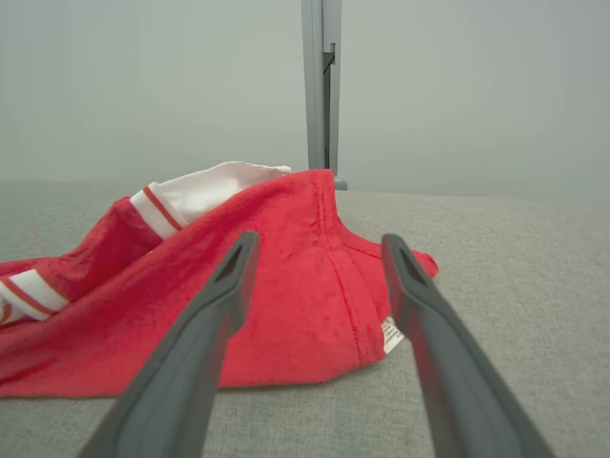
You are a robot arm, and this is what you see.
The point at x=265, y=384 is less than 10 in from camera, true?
yes
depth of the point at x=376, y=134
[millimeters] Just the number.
611
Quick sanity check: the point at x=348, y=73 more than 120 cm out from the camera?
no
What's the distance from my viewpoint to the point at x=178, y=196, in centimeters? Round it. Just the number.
20
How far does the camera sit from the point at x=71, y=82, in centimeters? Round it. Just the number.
68
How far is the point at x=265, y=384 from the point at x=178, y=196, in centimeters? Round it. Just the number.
13
